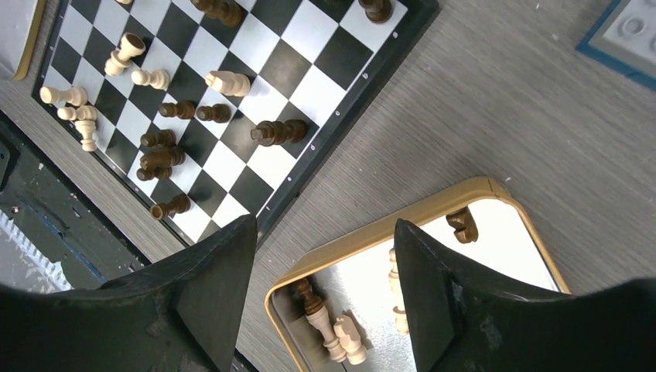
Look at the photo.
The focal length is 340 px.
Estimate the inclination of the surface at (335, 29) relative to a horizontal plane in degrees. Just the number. 0
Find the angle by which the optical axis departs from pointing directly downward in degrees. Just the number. 22
